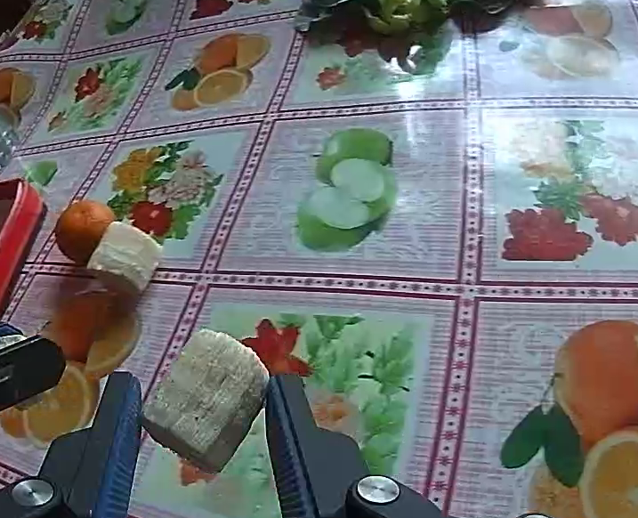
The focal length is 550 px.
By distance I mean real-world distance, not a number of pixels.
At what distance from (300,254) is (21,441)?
0.16m

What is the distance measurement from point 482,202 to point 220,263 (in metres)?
0.13

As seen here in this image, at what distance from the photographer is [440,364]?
0.20 metres

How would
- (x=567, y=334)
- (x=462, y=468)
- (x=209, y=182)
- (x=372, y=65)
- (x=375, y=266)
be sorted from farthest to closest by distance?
(x=372, y=65) → (x=209, y=182) → (x=375, y=266) → (x=567, y=334) → (x=462, y=468)

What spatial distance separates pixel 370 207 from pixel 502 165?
0.07 m

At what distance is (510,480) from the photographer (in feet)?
0.55

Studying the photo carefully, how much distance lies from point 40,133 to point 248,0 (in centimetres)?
21.6

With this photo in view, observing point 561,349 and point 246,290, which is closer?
point 561,349

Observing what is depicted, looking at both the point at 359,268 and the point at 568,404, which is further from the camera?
the point at 359,268

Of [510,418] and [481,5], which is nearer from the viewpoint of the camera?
[510,418]

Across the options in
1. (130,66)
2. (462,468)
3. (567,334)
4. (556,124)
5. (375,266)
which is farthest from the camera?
(130,66)

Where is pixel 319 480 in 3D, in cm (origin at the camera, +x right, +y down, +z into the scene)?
(0.1, 3.7, 8.7)

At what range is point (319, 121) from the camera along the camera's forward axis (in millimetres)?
319

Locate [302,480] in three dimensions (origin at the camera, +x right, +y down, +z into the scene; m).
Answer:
(-0.002, 0.037, 0.088)

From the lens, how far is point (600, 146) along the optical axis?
9.85 inches

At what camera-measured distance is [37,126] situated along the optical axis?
435 millimetres

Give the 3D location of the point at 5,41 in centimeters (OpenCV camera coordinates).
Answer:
(-33.3, -24.3, 49.6)

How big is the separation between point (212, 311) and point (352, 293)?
6.6 cm

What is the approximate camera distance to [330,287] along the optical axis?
0.24 metres

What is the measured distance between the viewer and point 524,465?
0.17 metres

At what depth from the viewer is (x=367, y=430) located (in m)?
0.19

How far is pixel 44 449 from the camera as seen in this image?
0.22 m

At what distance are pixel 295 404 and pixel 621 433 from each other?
0.431ft
